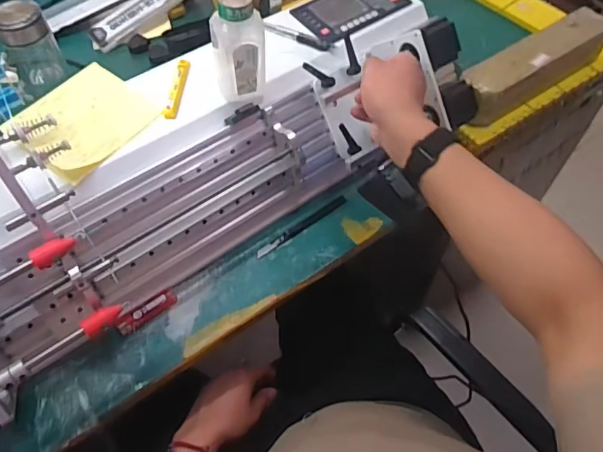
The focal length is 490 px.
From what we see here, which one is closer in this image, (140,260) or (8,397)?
(8,397)

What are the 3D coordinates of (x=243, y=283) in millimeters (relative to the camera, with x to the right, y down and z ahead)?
(-76, 76, 647)

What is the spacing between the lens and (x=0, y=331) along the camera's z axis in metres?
0.524

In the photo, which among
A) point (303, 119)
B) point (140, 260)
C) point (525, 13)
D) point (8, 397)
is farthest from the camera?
point (525, 13)

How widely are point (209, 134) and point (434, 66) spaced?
0.293 m

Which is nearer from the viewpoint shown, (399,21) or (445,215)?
(445,215)

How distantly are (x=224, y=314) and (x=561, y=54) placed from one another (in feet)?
1.894

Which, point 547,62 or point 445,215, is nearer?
point 445,215

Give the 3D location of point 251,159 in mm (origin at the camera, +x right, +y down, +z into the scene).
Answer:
(-65, -86, 638)

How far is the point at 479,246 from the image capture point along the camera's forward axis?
46.2cm

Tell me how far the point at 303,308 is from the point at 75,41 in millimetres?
644

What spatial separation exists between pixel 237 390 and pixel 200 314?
4.61 inches

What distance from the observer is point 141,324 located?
61.4cm

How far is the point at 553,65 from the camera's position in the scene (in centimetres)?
68.5

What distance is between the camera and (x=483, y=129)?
0.694m

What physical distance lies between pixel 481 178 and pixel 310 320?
0.524 m

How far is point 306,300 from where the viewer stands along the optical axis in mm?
910

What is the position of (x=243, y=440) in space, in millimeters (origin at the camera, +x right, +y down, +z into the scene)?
(-75, 274, 630)

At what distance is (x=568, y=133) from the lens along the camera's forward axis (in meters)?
0.866

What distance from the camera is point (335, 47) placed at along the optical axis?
0.694m

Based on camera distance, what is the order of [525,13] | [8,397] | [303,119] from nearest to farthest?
1. [8,397]
2. [303,119]
3. [525,13]

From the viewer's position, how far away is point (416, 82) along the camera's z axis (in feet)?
1.750

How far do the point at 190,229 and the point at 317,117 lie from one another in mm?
233
